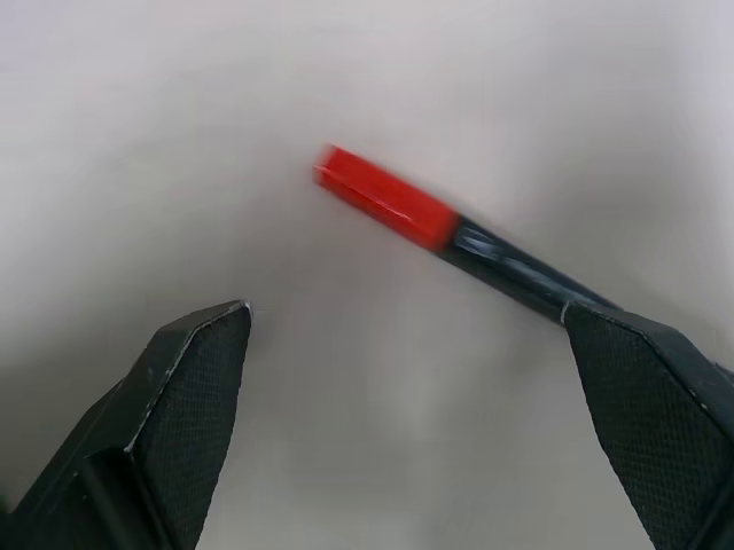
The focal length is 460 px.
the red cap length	4 centimetres
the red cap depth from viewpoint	12 centimetres
